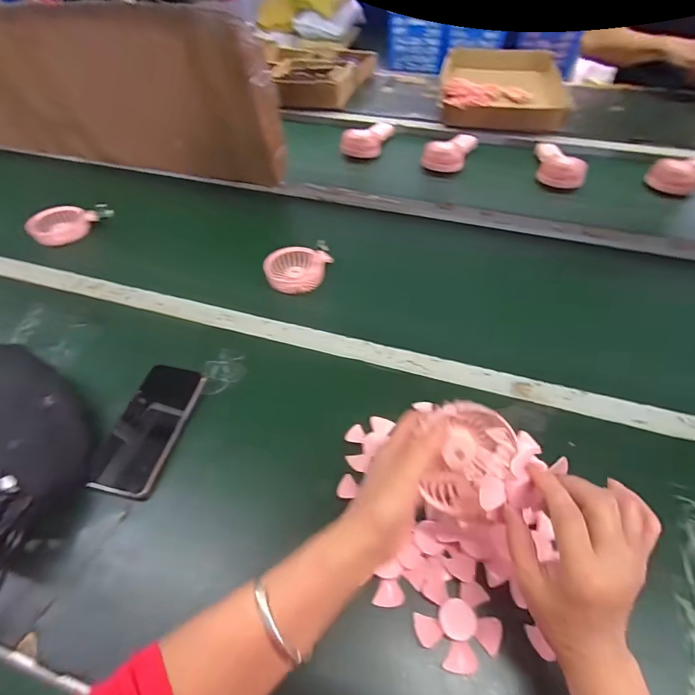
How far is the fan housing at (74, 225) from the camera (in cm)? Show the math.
Edge pixels: (24, 228), (113, 215)
Actual span: about 16.9 cm
Apparent span = sqrt((113 - 24)^2 + (228 - 215)^2) = 90 px
Focal length: about 420 px
Distance from the camera = focal length * actual span / apparent span = 420 * 16.9 / 90 = 78.9 cm
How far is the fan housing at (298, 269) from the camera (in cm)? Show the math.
Edge pixels: (263, 262), (333, 262)
Actual span: about 11.7 cm
Apparent span = 333 - 263 = 70 px
Distance from the camera = focal length * actual span / apparent span = 420 * 11.7 / 70 = 70.2 cm
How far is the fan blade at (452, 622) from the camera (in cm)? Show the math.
Edge pixels: (419, 643), (489, 598)
Actual span: about 7.4 cm
Apparent span = sqrt((489 - 419)^2 + (643 - 598)^2) = 83 px
Distance from the camera = focal length * actual span / apparent span = 420 * 7.4 / 83 = 37.4 cm
